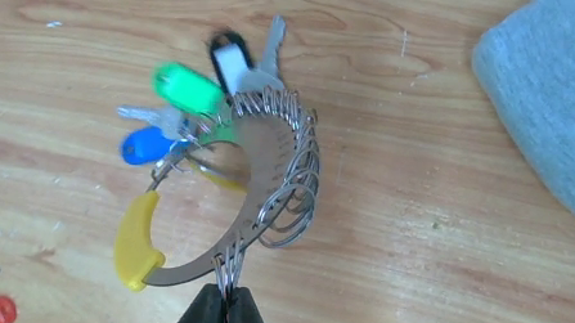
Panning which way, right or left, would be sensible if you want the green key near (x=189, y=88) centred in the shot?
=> left
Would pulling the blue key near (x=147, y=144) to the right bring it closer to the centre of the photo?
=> yes
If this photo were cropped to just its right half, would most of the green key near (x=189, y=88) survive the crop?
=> no
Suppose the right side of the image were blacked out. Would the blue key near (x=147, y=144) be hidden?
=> no
